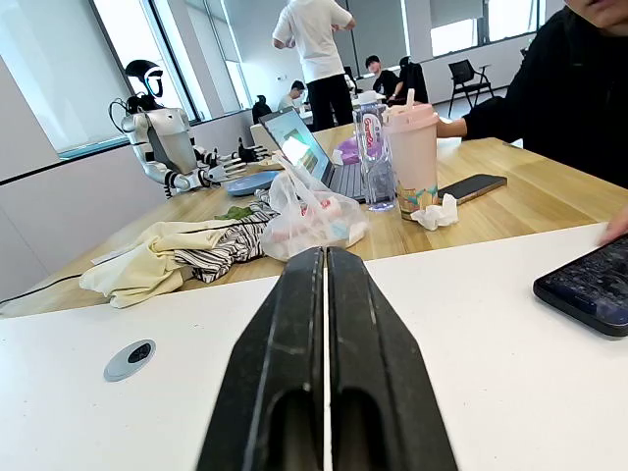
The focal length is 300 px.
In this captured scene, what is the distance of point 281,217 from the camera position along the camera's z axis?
1.727ft

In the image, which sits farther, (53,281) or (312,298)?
(53,281)

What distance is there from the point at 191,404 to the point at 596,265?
1.415 ft

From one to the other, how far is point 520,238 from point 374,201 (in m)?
0.280

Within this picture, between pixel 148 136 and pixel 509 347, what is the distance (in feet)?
4.901

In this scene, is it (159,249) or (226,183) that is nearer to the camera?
(159,249)

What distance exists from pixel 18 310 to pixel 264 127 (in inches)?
25.10

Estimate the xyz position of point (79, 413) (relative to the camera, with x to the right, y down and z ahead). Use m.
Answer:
(-0.253, 0.177, 0.311)

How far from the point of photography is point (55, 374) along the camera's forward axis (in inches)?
14.86

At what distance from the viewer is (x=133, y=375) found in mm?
345

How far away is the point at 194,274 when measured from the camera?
545 millimetres

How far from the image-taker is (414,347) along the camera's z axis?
60 millimetres

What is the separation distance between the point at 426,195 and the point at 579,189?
247 mm

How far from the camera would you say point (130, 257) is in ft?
1.608

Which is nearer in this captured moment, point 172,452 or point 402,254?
point 172,452

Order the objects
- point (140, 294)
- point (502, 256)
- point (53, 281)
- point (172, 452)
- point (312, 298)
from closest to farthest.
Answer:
point (312, 298) → point (172, 452) → point (502, 256) → point (140, 294) → point (53, 281)

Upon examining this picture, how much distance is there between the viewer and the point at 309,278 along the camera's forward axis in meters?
0.075

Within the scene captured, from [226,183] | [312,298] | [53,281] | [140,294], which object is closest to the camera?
[312,298]

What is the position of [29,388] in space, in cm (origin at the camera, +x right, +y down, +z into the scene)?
(-36.2, 17.7, 36.5)

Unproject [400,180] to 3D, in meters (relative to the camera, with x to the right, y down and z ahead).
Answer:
(0.140, -0.115, 0.518)

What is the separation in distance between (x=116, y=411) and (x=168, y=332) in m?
0.112

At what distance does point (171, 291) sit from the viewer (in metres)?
0.514

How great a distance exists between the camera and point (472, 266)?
1.234 feet
